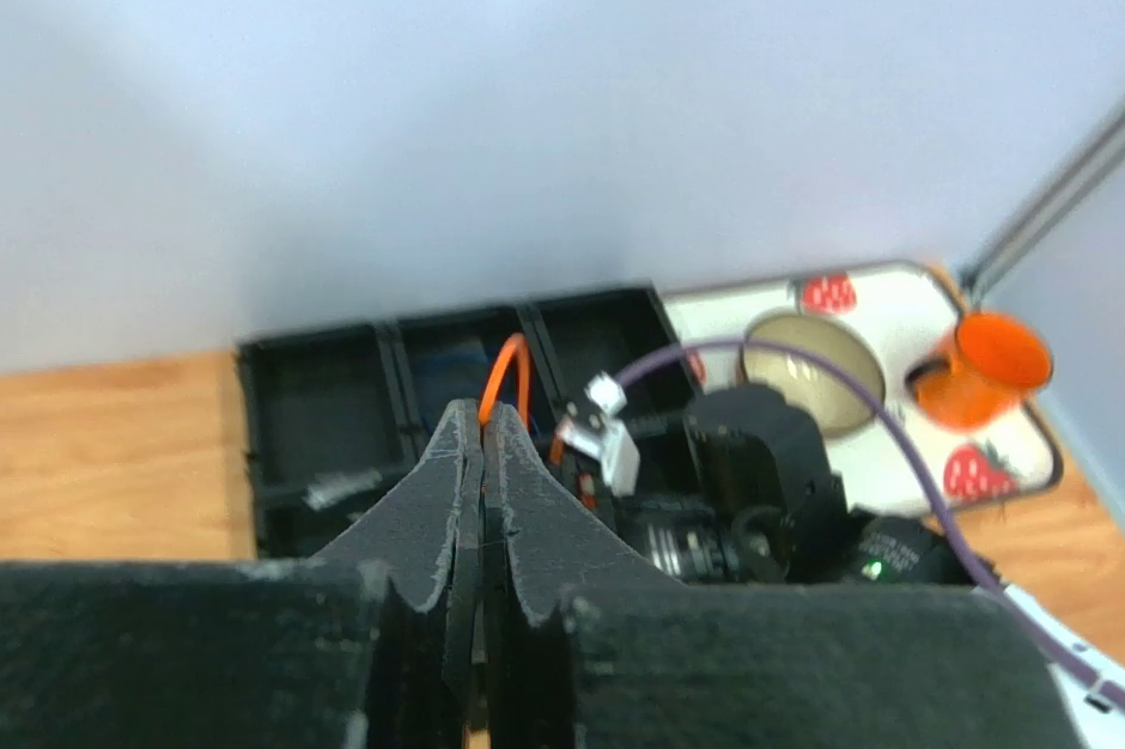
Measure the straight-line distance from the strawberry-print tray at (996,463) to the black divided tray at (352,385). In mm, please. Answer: 603 millimetres
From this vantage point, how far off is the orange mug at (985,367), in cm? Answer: 70.5 centimetres
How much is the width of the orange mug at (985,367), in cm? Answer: 11.6 centimetres
